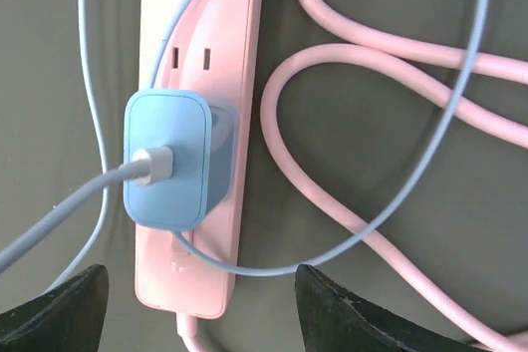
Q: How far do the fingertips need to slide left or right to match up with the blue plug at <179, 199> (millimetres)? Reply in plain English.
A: Lining my fingers up with the blue plug at <179, 199> takes a sideways move of 6 mm to the left.
